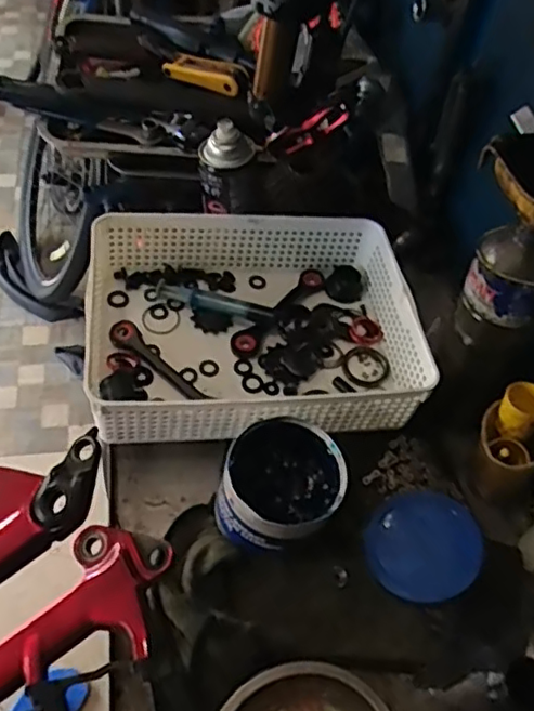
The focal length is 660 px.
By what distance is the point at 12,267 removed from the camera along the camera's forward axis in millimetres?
1956

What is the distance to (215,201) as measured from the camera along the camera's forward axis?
0.74m

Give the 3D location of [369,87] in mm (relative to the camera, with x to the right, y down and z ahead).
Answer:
(143, -373, 904)

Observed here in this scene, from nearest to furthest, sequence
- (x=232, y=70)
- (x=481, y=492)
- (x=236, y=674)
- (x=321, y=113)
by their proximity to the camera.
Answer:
1. (x=236, y=674)
2. (x=481, y=492)
3. (x=321, y=113)
4. (x=232, y=70)

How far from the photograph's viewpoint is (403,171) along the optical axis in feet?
2.77

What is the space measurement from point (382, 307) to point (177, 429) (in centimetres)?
27.9

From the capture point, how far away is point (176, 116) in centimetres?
81.8

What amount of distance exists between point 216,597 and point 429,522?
0.20 metres

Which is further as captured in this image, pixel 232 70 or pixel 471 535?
pixel 232 70

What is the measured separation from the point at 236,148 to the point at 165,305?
0.621ft

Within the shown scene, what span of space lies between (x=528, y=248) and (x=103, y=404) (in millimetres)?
376

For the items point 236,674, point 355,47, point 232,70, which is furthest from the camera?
point 355,47

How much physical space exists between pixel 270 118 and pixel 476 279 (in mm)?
232

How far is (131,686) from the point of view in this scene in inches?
21.13

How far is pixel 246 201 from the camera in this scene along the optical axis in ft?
2.42

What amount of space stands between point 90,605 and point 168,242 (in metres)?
0.41

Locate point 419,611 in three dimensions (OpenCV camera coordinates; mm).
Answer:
(134, 225, 595)

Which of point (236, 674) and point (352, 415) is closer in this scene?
point (236, 674)

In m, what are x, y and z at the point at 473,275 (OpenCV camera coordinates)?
(0.179, -0.070, 0.574)

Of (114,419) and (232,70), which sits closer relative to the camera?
(114,419)

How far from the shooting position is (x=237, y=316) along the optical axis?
0.72 m

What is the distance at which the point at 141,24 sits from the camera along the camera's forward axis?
886 mm

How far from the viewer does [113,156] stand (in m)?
0.84
